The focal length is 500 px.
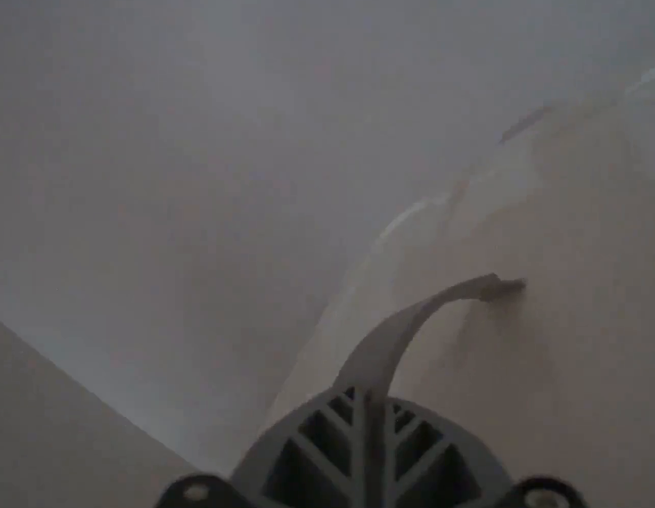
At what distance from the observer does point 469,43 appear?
0.357 metres

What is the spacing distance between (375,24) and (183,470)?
66.8cm

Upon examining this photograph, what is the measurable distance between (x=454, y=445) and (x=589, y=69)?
1.175ft

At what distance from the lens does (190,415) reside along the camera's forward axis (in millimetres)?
677

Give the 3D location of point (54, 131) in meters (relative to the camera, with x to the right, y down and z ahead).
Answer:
(-0.258, -0.115, 0.465)

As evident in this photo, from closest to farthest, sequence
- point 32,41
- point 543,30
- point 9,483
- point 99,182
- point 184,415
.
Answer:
1. point 543,30
2. point 32,41
3. point 99,182
4. point 9,483
5. point 184,415

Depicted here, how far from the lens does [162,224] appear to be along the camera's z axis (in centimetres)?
50.3

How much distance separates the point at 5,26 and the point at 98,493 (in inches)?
21.77

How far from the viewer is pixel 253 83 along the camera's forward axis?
0.406 meters

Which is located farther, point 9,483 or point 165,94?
point 9,483

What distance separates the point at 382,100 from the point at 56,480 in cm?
59.4

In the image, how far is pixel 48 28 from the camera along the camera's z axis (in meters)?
0.408

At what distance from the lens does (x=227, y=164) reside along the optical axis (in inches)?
17.82

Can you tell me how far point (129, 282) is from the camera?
557mm

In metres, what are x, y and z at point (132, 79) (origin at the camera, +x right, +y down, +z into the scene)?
(-0.167, -0.148, 0.422)

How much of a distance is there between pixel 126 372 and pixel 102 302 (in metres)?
0.117

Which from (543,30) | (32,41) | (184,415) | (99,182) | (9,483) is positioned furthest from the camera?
(184,415)

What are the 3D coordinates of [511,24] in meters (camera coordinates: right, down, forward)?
(0.133, -0.169, 0.344)

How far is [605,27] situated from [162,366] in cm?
59.4

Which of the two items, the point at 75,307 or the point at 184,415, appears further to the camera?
the point at 184,415

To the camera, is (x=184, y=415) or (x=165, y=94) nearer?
(x=165, y=94)

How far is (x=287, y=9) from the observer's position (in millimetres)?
369

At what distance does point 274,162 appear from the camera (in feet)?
1.453
